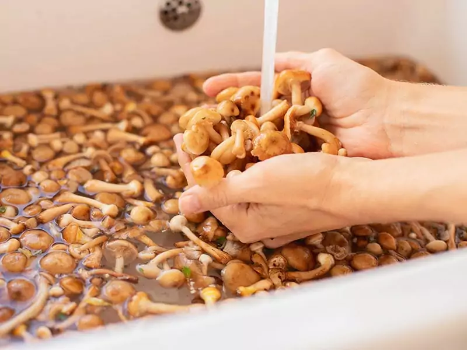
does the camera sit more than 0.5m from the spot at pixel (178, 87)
Yes.
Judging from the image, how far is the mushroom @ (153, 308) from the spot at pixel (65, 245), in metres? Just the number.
0.101
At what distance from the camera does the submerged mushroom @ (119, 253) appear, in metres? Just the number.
0.688
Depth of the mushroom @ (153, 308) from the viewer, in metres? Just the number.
0.640
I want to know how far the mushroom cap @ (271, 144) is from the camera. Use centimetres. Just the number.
65.8
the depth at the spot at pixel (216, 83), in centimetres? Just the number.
78.1
